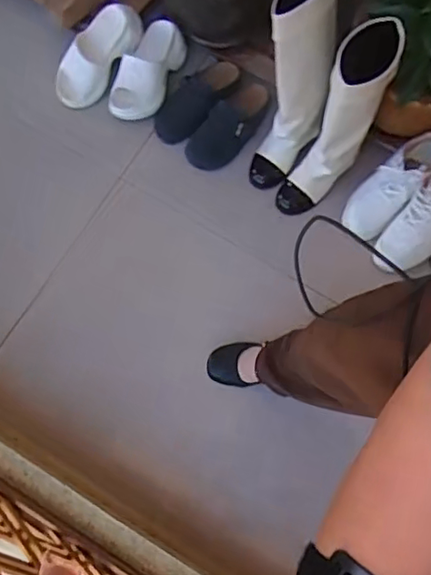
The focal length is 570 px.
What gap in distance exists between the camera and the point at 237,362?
118.2cm

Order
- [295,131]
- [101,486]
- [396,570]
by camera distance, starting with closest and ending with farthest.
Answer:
[396,570], [101,486], [295,131]

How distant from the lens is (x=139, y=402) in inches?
50.36

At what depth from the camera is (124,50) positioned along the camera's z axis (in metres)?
1.295

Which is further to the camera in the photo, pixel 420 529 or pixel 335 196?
pixel 335 196

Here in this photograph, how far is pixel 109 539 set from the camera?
0.944m

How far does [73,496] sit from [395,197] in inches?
34.75

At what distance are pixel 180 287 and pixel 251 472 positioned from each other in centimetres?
44.3

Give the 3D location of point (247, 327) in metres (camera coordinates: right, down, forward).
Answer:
(0.073, 0.095, 1.325)

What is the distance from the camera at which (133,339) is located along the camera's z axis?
1.303 m

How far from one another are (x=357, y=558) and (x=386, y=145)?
1.174 meters

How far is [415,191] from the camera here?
1.228 m

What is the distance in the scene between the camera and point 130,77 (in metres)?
1.322

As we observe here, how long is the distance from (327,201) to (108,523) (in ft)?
2.747

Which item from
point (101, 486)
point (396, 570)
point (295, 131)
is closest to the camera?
point (396, 570)

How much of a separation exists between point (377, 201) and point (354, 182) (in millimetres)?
101

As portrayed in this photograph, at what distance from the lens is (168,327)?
1.316m

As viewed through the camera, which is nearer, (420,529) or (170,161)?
(420,529)

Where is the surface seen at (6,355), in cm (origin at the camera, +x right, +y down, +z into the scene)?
(-44.7, 14.7, 120.3)

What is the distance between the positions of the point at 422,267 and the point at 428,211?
0.134 metres

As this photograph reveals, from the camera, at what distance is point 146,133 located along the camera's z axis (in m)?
1.380

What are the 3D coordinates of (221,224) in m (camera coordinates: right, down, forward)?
(0.012, -0.138, 1.303)
